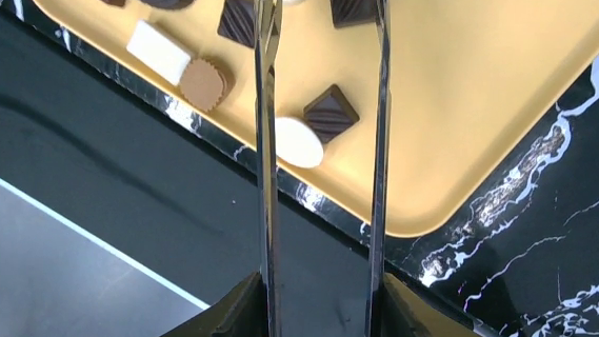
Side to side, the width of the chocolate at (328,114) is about 27 millimeters.
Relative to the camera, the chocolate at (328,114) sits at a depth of 246 millimeters.
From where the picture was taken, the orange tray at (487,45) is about 229 millimeters away.
